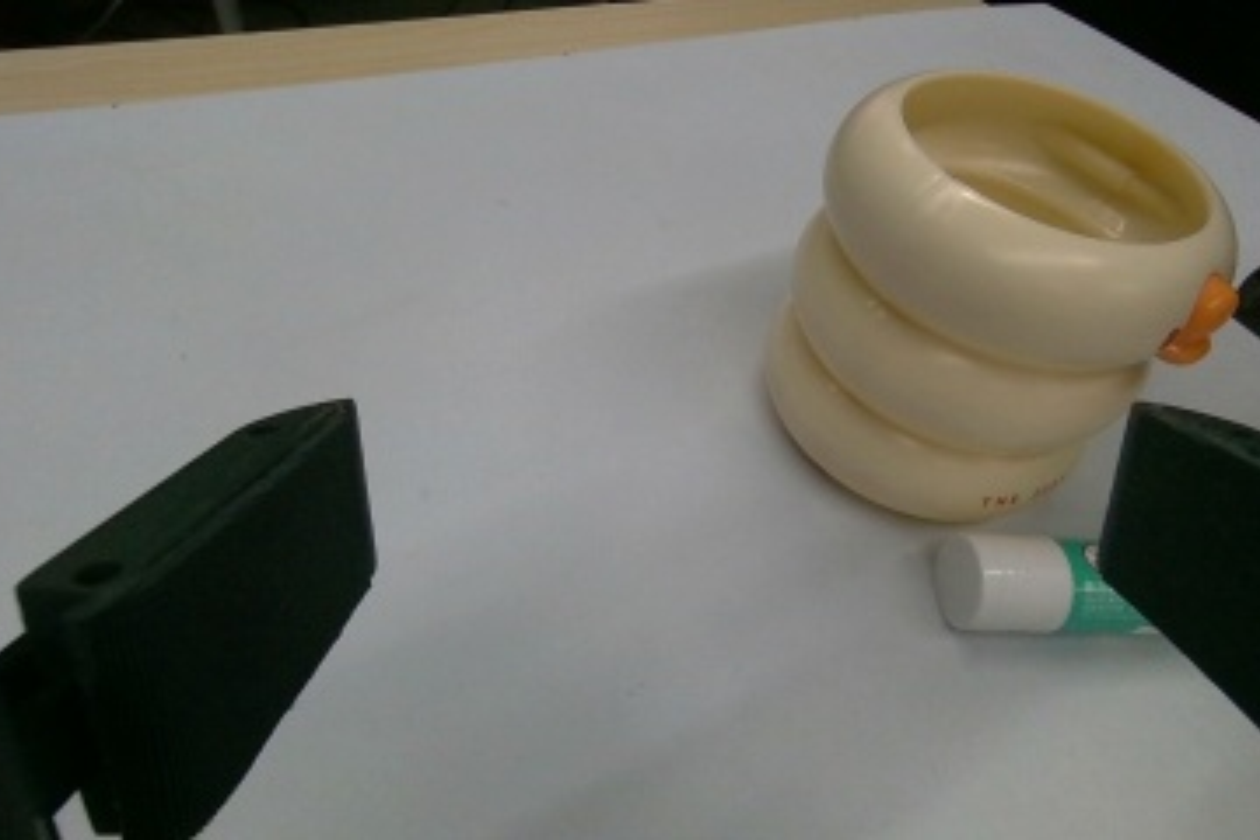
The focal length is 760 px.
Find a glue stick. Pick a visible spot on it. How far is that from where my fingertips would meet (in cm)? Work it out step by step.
Where the fingertips would meet: at (753, 433), depth ~ 11.2 cm
Glue stick: at (1016, 586), depth ~ 19.4 cm
Forward = object depth - fingertip depth = 19.4 - 11.2 = 8.2 cm
Right of the fingertips ~ 7.5 cm
Down from the fingertips ~ 4.0 cm
Straight-line distance = sqrt(forward**2 + right**2 + down**2) = sqrt(8.2**2 + 7.5**2 + 4.0**2) = 11.8 cm
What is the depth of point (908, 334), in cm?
18.4
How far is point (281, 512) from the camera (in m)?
0.073
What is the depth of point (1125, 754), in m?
0.193
